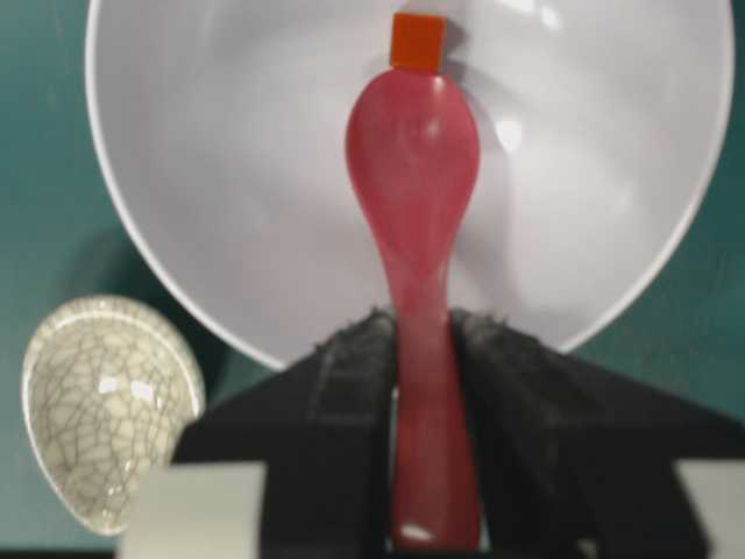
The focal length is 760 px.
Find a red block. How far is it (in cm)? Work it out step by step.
Pixel: (418, 40)
Edges: (391, 39), (442, 45)
Size in the image = √((442 − 391)² + (45 − 39)²) = 51 px
Physical size ≈ 1.4 cm
Depth = focal length × physical size ÷ size in the image = 760 × 1.4 ÷ 51 = 20.9 cm
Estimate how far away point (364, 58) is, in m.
0.228
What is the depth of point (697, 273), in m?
0.257
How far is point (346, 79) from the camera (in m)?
0.229
